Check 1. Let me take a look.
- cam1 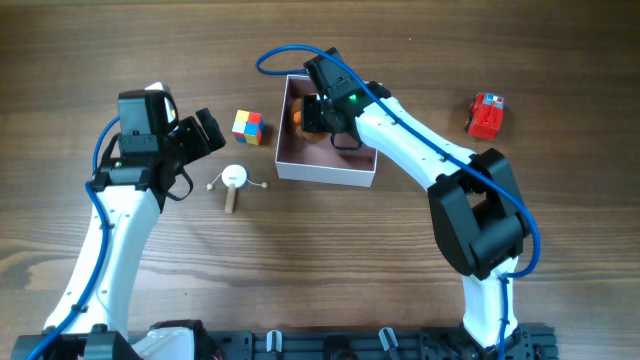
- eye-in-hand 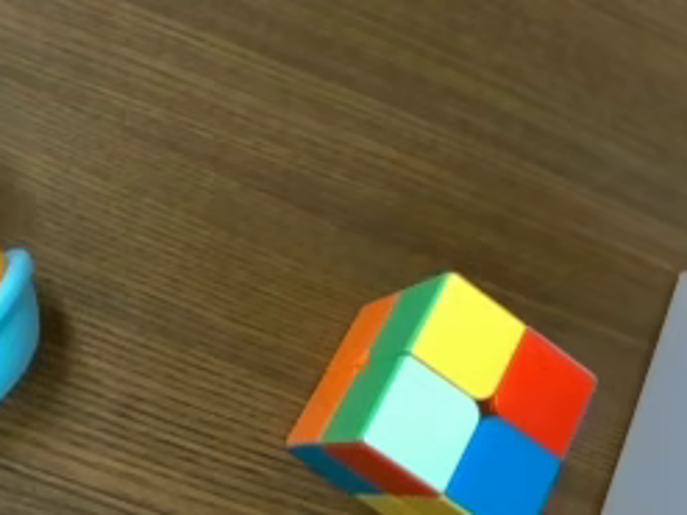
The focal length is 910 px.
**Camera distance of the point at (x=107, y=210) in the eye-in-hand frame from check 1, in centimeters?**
approximately 24.7 cm

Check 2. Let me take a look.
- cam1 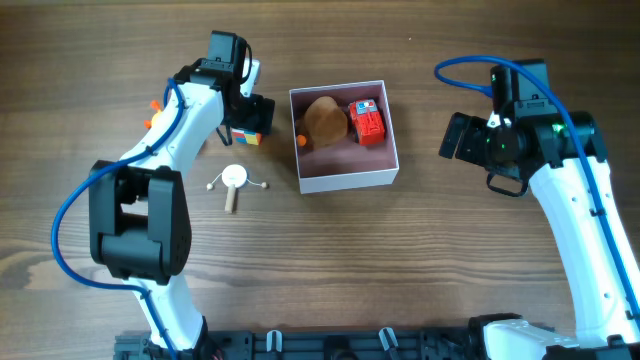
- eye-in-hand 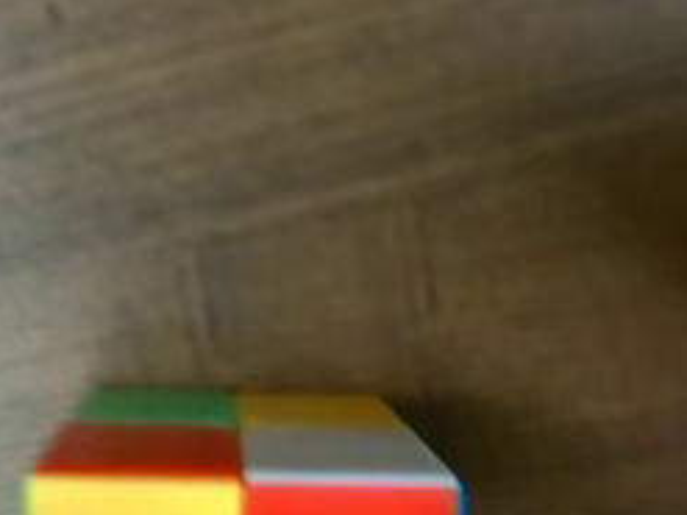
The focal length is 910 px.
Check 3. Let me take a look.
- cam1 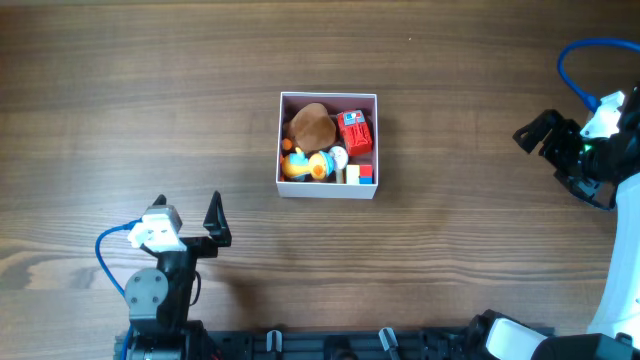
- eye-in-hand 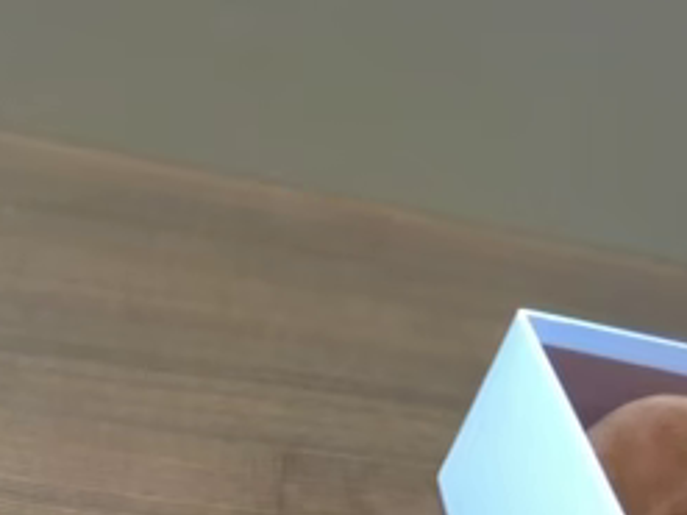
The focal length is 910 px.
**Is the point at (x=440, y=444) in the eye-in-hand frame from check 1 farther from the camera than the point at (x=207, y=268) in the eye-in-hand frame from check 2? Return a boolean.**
true

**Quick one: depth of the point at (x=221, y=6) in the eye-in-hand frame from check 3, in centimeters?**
approximately 58.0 cm

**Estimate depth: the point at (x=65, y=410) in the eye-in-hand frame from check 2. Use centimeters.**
approximately 14.6 cm

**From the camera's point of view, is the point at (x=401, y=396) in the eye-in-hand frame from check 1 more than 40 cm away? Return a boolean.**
false

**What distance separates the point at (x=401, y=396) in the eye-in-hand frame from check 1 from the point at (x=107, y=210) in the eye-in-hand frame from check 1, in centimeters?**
approximately 9.7 cm

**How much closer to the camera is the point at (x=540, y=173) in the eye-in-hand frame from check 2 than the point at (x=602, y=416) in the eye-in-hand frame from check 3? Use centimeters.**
22.8 cm

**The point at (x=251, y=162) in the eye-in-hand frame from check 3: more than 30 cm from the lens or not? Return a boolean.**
true

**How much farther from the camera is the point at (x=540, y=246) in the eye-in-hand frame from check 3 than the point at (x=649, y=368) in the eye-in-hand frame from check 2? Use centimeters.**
51.5 cm

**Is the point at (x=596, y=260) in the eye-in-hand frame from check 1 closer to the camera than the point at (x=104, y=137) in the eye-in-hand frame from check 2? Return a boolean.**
false

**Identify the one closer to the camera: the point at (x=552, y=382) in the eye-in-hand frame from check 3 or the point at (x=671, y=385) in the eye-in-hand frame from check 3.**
the point at (x=552, y=382) in the eye-in-hand frame from check 3

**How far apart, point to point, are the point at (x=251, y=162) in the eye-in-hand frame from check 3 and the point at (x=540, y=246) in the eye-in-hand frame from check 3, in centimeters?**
approximately 21.5 cm

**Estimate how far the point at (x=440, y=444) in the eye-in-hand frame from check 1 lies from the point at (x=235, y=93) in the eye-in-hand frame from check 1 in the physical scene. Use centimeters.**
approximately 12.2 cm

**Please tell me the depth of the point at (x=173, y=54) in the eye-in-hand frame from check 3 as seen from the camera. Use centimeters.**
approximately 58.9 cm

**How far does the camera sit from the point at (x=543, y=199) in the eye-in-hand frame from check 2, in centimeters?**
approximately 15.5 cm

